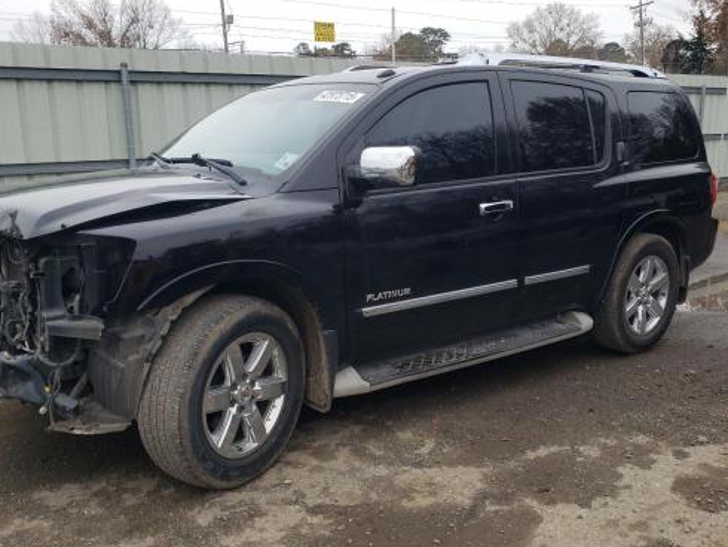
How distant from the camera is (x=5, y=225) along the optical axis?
346 cm

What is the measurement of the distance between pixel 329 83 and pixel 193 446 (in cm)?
226

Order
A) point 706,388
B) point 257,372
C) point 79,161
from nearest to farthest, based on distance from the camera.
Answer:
1. point 257,372
2. point 706,388
3. point 79,161

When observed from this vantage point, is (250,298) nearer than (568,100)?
Yes

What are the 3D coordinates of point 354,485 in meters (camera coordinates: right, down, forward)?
(-0.05, 1.01, 3.69)

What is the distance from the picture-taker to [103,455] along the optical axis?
4012 mm

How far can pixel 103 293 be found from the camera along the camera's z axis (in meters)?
3.24

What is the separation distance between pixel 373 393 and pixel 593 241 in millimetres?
1769

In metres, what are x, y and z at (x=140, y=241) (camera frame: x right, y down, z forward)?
(-0.93, -0.13, 3.25)

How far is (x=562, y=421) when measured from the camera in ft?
14.7

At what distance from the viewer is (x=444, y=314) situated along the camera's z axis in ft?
14.5

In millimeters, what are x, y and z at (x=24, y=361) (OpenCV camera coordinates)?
(-1442, 376, 3300)

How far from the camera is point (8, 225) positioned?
3.43 metres

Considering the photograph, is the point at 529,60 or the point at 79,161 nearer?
the point at 529,60

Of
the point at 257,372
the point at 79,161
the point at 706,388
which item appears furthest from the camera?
the point at 79,161

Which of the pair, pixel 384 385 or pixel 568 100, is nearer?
pixel 384 385

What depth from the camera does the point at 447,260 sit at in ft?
14.3

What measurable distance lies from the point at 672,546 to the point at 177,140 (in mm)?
3618

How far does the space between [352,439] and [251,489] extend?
772 mm

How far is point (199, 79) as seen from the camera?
9.78m

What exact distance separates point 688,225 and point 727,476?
264cm

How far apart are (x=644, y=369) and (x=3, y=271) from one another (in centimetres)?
411

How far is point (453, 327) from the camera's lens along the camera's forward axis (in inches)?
178
